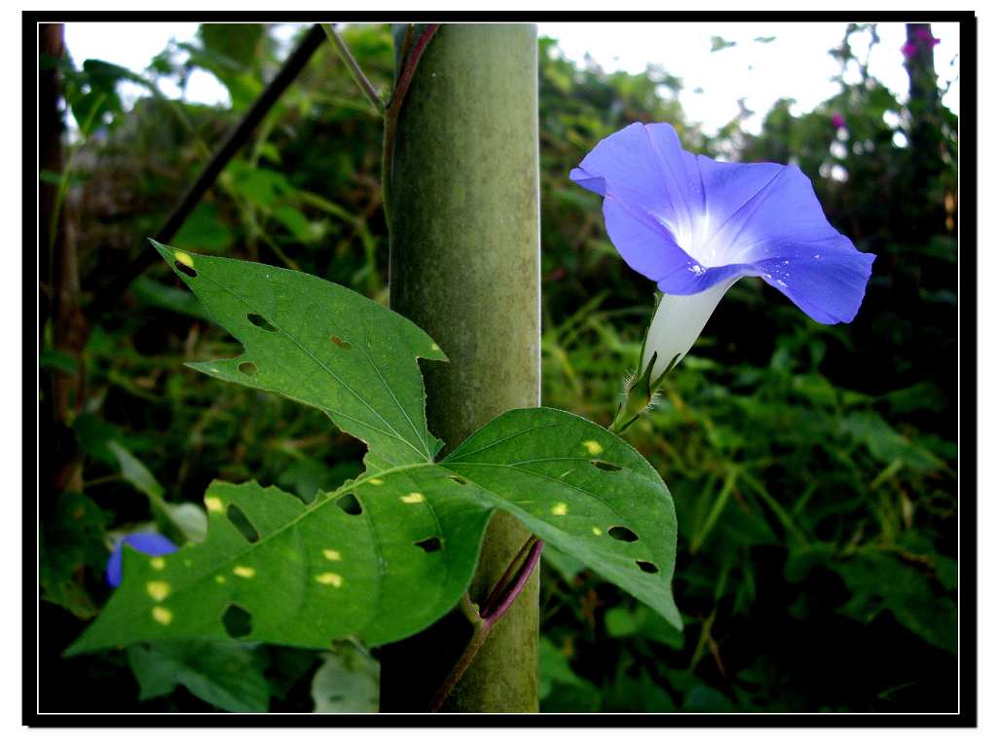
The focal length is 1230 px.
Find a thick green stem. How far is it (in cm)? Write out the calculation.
Location: (470, 318)
Edge pixels: (470, 24), (470, 707)
Size in the image = 707 - 24 = 683 px
Physical size ≈ 17.6 cm
Depth = focal length × physical size / size in the image = 1230 × 17.6 / 683 = 31.7 cm
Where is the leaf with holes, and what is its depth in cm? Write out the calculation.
Location: (383, 509)
Edge pixels: (129, 549), (667, 490)
Size in the image = √((667 - 129)² + (549 - 490)²) = 541 px
Physical size ≈ 11.7 cm
Depth = focal length × physical size / size in the image = 1230 × 11.7 / 541 = 26.6 cm
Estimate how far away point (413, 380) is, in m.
0.306
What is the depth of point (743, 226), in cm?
31.5
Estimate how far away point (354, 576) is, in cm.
24.7
